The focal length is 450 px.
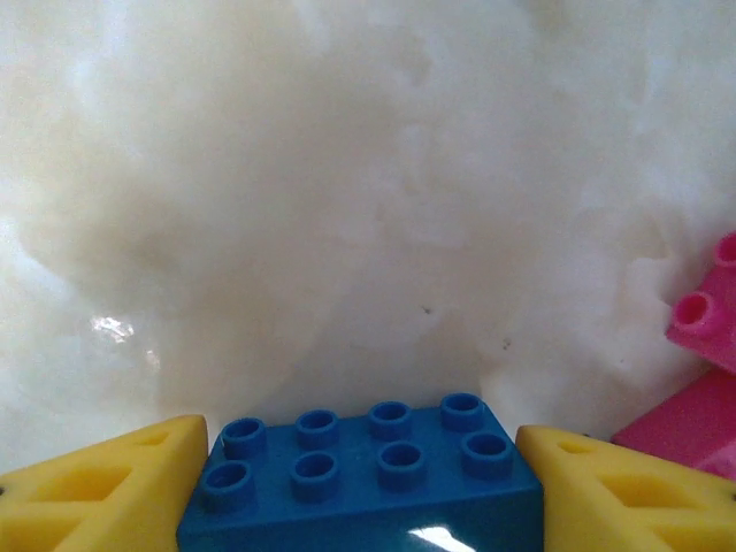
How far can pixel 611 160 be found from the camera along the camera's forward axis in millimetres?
99

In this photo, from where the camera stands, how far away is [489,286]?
104 mm

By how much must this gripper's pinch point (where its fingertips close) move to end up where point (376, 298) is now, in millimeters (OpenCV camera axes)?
(3, -30, 8)

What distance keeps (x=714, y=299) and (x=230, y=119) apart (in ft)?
0.359

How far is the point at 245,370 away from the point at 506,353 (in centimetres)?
6.1

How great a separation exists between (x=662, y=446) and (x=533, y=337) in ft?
0.128

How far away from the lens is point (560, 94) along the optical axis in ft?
0.312

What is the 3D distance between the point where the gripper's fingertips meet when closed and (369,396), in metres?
0.015

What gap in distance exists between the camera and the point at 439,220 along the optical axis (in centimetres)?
9.9

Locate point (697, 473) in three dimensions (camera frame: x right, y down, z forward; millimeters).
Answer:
(53, 30, 70)

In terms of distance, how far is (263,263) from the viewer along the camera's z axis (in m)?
0.098

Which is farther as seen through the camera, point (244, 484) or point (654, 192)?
point (654, 192)

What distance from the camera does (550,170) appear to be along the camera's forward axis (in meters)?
0.099

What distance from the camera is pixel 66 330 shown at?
98 mm

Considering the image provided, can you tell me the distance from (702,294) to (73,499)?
12.8cm

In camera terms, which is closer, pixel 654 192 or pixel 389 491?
pixel 389 491

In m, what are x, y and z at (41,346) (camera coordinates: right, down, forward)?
(-0.070, 0.015, 0.098)

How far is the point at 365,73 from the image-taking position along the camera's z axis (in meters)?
0.091

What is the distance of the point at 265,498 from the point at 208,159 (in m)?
0.067

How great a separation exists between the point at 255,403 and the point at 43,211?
6.1cm

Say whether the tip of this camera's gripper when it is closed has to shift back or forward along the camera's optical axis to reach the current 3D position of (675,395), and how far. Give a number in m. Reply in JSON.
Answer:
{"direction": "forward", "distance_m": 0.019}

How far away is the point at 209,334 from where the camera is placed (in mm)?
101

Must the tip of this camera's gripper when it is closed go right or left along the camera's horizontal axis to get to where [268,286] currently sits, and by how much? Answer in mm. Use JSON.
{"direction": "left", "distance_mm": 21}

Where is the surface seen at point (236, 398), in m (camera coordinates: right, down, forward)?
(-0.029, 0.028, 0.105)

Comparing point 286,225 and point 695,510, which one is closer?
point 695,510
